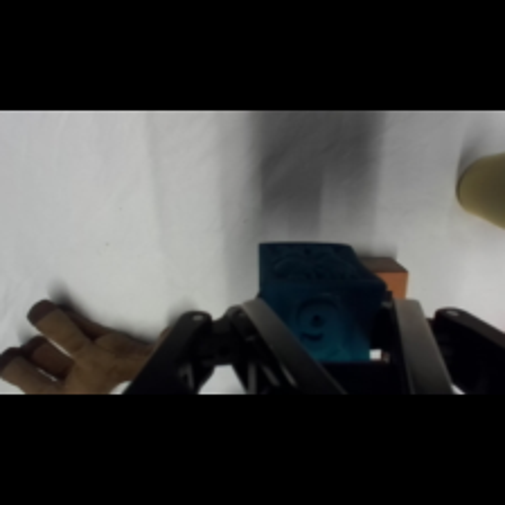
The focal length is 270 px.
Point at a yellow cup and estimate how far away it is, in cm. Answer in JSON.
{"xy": [481, 190], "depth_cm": 23.4}
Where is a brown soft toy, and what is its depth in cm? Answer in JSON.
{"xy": [95, 359], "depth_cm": 29.4}
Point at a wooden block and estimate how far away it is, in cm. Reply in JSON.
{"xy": [393, 273], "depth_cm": 25.6}
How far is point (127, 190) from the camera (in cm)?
28.8
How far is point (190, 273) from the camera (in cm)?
30.9
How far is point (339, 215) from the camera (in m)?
0.28
